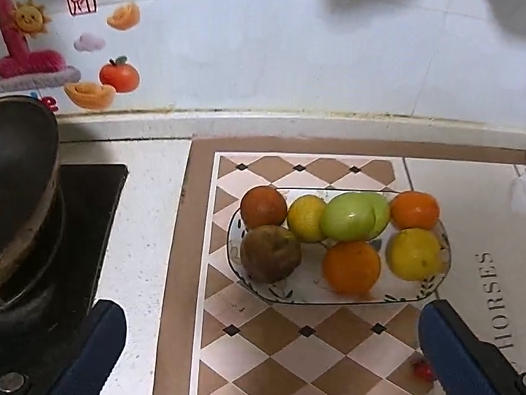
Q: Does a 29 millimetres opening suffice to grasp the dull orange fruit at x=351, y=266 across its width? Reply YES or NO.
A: NO.
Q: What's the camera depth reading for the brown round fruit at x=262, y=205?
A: Roughly 426 millimetres.
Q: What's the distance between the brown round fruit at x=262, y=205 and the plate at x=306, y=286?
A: Roughly 106 millimetres.
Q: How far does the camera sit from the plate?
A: Roughly 423 millimetres.
